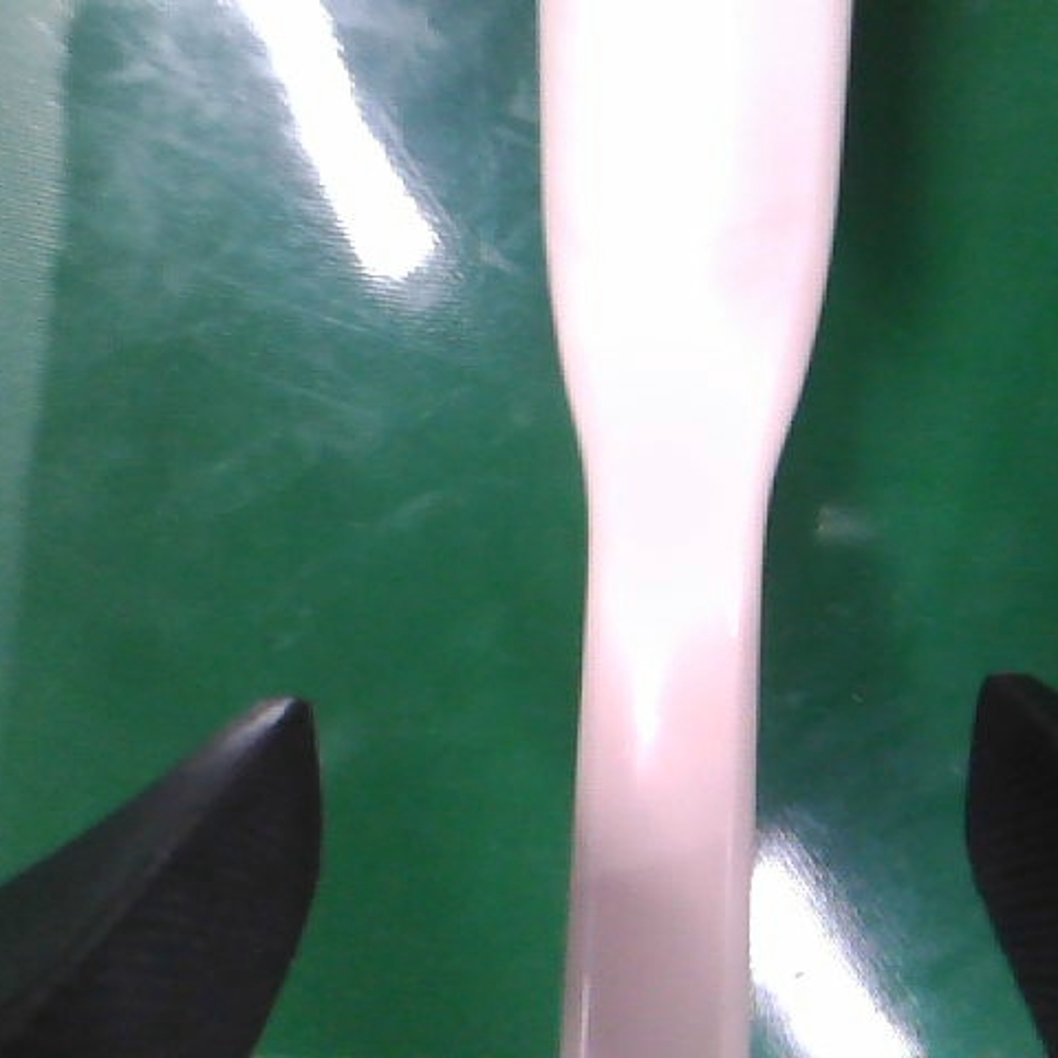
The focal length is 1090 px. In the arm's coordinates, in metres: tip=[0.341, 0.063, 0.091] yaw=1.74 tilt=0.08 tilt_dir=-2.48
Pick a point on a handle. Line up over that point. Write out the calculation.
Handle: at (668, 552)
Going straight down, the gripper lands at: (646, 686)
Error right in the picture ≈ 0.003 m
Error up in the picture ≈ 0.016 m
Picture right, in the arm's axes = (cos(yaw), sin(yaw)) = (cos(1.74), sin(1.74)) = (-0.168, 0.986)
Picture up, in the arm's axes = (-sin(yaw), cos(yaw)) = (-0.986, -0.168)
Move = error right × picture right + error up × picture up = 0.003 × (-0.168, 0.986) + 0.016 × (-0.986, -0.168) = (-0.016, 0.000) m
Target = tip + move = (0.341, 0.063) + (-0.016, 0.000) = (0.325, 0.063) m
Length of the move = √((-0.016)² + 0.000²) = 0.016 m
Lined up to begin with (within 0.02 m)? 0.016 < 0.02, so yes
